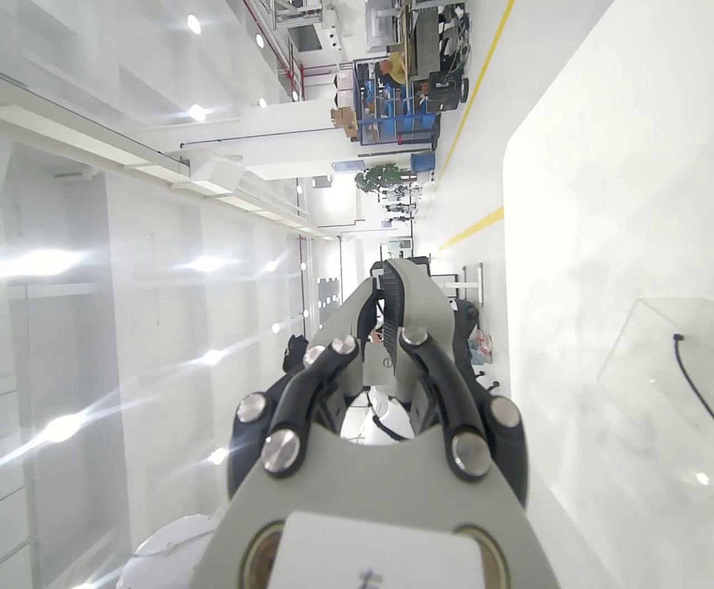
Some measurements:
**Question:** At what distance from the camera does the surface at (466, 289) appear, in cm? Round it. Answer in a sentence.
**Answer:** The surface at (466, 289) sits 324 cm from the camera.

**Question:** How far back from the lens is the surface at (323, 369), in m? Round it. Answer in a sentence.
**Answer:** The camera is separated from the surface at (323, 369) by 0.08 m.

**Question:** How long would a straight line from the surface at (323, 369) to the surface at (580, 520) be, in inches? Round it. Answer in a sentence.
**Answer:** A straight line from the surface at (323, 369) to the surface at (580, 520) would be 17 in long.

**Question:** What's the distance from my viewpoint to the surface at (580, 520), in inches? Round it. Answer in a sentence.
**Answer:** The estimated depth of the surface at (580, 520) from the camera is 12 in.

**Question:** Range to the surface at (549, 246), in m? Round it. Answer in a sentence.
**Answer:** The depth of the surface at (549, 246) is 0.36 m.

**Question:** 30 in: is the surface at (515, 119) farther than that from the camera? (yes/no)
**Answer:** yes

